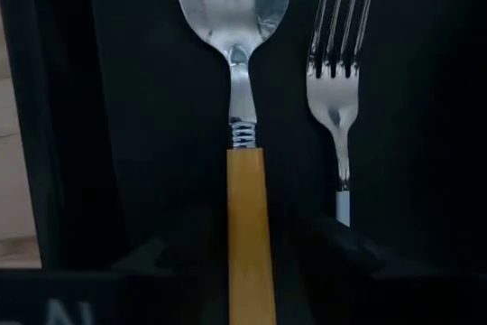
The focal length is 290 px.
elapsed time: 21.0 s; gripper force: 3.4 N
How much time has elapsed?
21.0 s
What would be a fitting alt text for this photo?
A spoon with a yellow-orange handle lies beside a fork with a pale handle on a black surface.
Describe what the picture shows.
Seen from close up, two pieces of metal cutlery with coloured handles, a spoon and a fork, rest on a dark surface, with a strip of something light brown at the left edge.
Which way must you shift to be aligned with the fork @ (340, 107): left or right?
Right
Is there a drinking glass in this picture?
No, there is no drinking glass in view.
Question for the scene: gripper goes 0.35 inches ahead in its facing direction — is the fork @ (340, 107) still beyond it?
Yep
